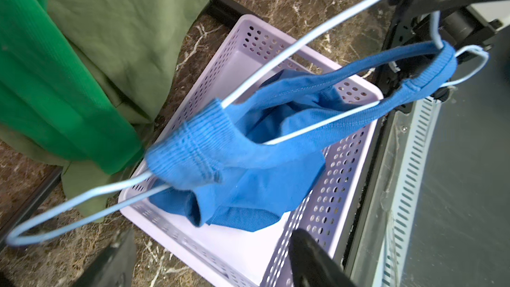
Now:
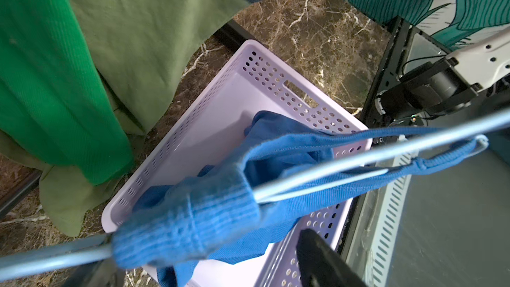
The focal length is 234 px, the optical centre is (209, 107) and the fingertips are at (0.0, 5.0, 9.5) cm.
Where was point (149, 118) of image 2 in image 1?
[152, 106]
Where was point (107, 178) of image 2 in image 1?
[121, 167]
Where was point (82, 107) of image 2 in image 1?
[85, 104]
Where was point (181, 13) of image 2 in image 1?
out of view
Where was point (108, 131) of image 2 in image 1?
[113, 124]
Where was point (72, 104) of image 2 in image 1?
[74, 102]
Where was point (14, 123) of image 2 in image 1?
[31, 127]
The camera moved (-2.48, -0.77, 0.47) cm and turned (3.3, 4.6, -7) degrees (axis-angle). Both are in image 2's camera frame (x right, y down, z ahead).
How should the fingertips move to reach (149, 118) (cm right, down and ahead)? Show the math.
In image 1: (152, 106)
Lens distortion: small
With the camera's turn undone = (152, 106) rotated by (-3.3, -4.6, 7) degrees = (131, 111)
Disparity in x = 131 - 149 = -18 px
Pixels from centre = 131 - 209 = -78 px
Depth = (focal length * move right - pixels from centre * move ahead) / disparity = (234 * (-2.48) - (-78) * 0.47) / (-18) = (-580.32 - (-36.66)) / (-18) = -543.66 / (-18) = 30.2 cm
Right of the camera = (x - centre x) * depth / focal length = (149 - 209) * 30.2 / 234 = -7.7 cm
Down from the camera = (y - centre y) * depth / focal length = (118 - 107) * 30.2 / 234 = 1.4 cm
From the fingertips = (right, down, depth) - fingertips = (-7.7, 1.4, 30.2) - (0.0, 5.0, 9.5) = (-7.7, -3.6, 20.7) cm
Between the fingers? no
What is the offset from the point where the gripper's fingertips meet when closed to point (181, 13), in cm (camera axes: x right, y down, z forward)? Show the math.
In image 1: out of view, so can't triangulate
Estimated depth: about 19.4 cm
Right of the camera: about -2.3 cm
Down from the camera: about -7.3 cm
From the fingertips = (right, down, depth) - fingertips = (-2.3, -7.3, 19.4) - (0.0, 5.0, 9.5) = (-2.3, -12.3, 9.9) cm
Between the fingers? no
